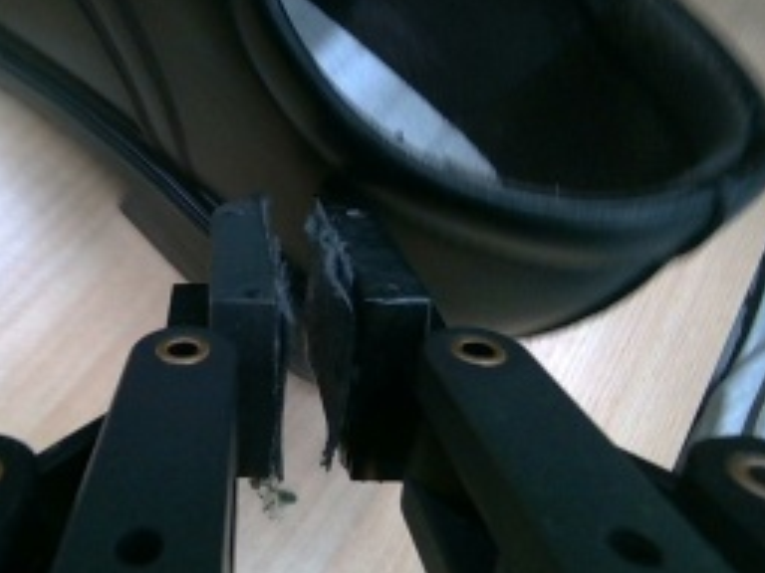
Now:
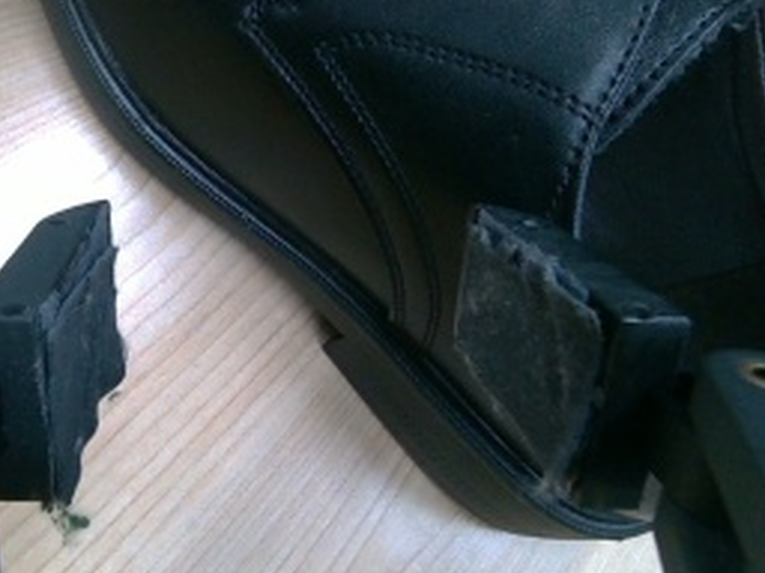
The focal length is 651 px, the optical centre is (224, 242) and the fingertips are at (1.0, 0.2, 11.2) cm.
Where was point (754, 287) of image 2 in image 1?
[567, 81]
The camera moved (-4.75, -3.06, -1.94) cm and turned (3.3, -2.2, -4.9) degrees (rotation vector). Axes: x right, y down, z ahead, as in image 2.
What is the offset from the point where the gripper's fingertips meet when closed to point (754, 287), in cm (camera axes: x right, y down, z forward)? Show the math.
In image 1: (567, 81)
Lens distortion: small
Without the rotation = (567, 81) rotated by (-3.3, 2.2, 4.9) degrees = (607, 148)
Parallax in x = 607 - 754 = -147 px
Pixels from centre = 607 - 224 = 383 px
Depth = (focal length · move right - pixels from centre · move ahead) / parallax = (651 · (-4.75) - 383 · (-1.94)) / (-147) = (-3092.25 - (-743.02)) / (-147) = -2349.23 / (-147) = 16.0 cm
Right of the camera ≈ 13.2 cm
Down from the camera ≈ 1.1 cm
From the fingertips = (right, down, depth) - fingertips = (13.2, 1.1, 16.0) - (1.0, 0.2, 11.2) = (12.2, 0.9, 4.8) cm
Between the fingers? no
